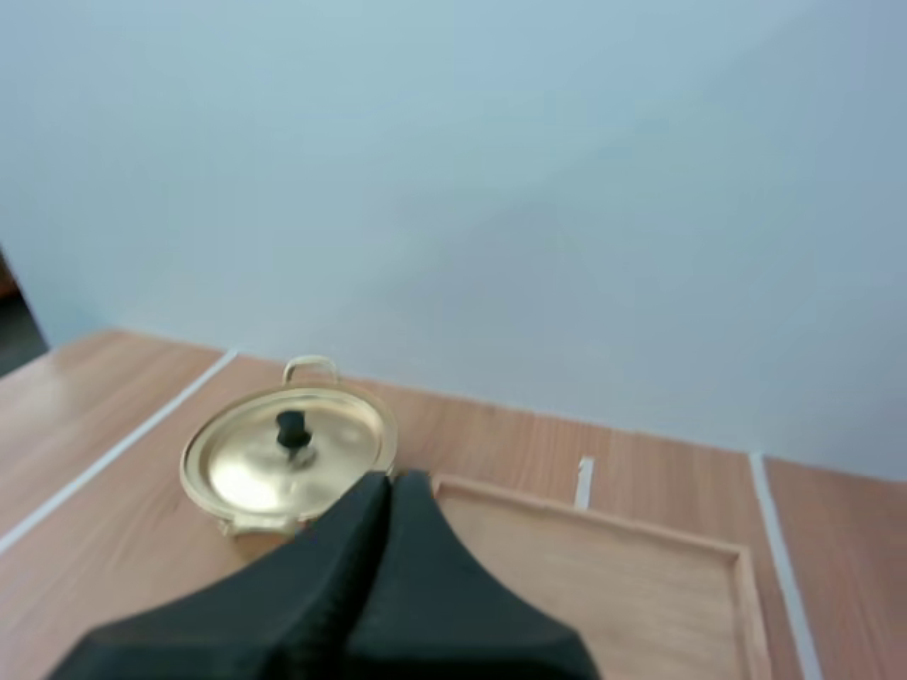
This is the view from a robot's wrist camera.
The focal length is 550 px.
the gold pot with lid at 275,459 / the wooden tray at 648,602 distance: 30.0 cm
